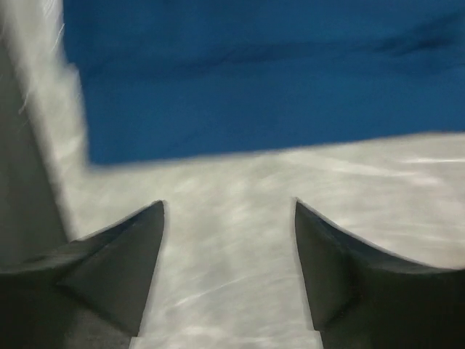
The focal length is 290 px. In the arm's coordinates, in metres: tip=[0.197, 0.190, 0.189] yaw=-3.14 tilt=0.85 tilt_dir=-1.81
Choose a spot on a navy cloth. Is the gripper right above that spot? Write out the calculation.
Navy cloth: pixel (186, 78)
Where the gripper would land: (195, 181)
Offset right in the image ≈ -0.010 m
Offset up in the image ≈ 0.108 m
Image right, in the arm's axes = (cos(yaw), sin(yaw)) = (cos(-3.14), sin(-3.14)) = (-1.000, -0.002)
Image up, in the arm's axes = (-sin(yaw), cos(yaw)) = (0.002, -1.000)
Move = offset right × image right + offset up × image up = -0.010 × (-1.000, -0.002) + 0.108 × (0.002, -1.000) = (0.010, -0.108) m
New position = tip + move = (0.197, 0.190) + (0.010, -0.108) = (0.207, 0.082) m
Distance to move = √(0.010² + (-0.108)²) = 0.108 m
Lined up (within 0.02 m)? 0.108 ≥ 0.02, so no
